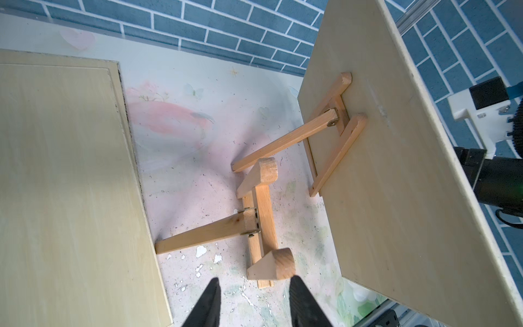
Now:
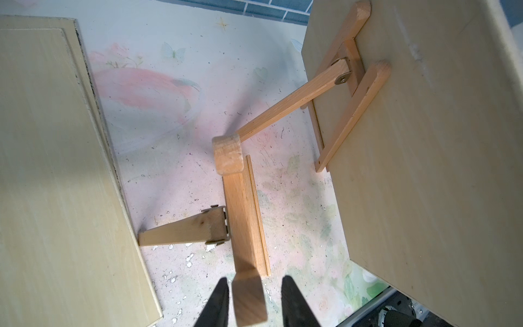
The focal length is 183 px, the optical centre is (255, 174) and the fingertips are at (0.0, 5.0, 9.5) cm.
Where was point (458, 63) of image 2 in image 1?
[407, 121]
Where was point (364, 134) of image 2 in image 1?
[350, 165]
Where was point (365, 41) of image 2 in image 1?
[348, 98]
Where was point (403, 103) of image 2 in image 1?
[377, 143]
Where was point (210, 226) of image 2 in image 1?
[245, 221]
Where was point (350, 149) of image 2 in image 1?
[339, 178]
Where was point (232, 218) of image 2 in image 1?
[261, 217]
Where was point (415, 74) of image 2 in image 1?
[383, 125]
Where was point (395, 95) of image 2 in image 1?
[371, 138]
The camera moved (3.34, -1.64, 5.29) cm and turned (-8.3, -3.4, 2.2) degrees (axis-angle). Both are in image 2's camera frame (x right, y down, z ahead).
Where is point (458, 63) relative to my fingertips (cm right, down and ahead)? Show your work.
Match in image 1: (407, 121)
Lens distortion: small
Corrected for the turn = (407, 121) rotated by (8.3, 3.4, -2.2) degrees = (433, 80)
Shift in x = 433 - 458 = -25 px
Pixels from centre = 433 - 255 = 178 px
Depth = (focal length * move right - pixels from centre * move ahead) / shift = (183 * 3.34 - 178 * 5.29) / (-25) = (611.22 - 941.62) / (-25) = -330.4 / (-25) = 13.2 cm
Right of the camera ~ 14.6 cm
Down from the camera ~ -7.5 cm
Offset = (right, down, depth) - fingertips = (14.6, -7.5, 13.2) - (0.0, 5.0, 9.5) = (14.6, -12.5, 3.7) cm
Between the fingers? no
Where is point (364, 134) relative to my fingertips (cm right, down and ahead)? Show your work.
Match in image 1: (350, 165)
Lens distortion: small
Corrected for the turn = (350, 165) rotated by (8.3, 3.4, -2.2) degrees = (365, 133)
Shift in x = 365 - 364 = 1 px, too small to triangulate
Depth by eye ~ 24.9 cm
Right of the camera ~ 14.8 cm
Down from the camera ~ -5.1 cm
Offset = (right, down, depth) - fingertips = (14.8, -5.1, 24.9) - (0.0, 5.0, 9.5) = (14.8, -10.1, 15.4) cm
Between the fingers? no
